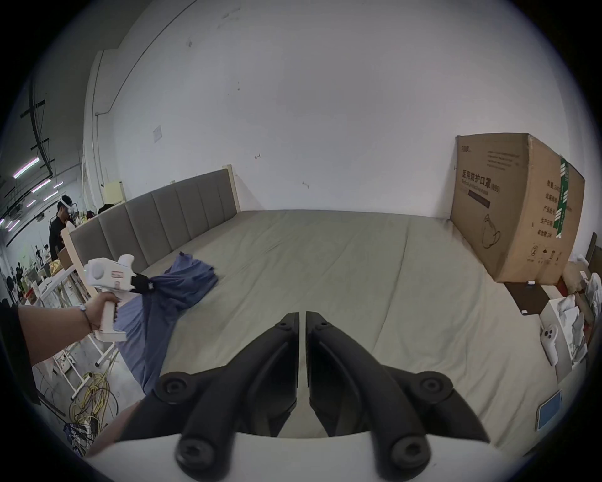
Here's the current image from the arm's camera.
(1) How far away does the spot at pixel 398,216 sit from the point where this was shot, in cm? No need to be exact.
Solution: Approx. 90 cm
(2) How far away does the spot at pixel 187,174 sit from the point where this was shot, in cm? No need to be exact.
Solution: Approx. 144 cm
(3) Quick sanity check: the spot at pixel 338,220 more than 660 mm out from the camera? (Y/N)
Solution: Y
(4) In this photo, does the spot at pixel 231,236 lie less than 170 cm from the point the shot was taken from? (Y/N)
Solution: Y
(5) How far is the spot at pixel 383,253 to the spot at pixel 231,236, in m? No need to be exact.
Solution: Approx. 0.74 m
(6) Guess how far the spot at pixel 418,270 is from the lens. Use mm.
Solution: Approx. 489 mm
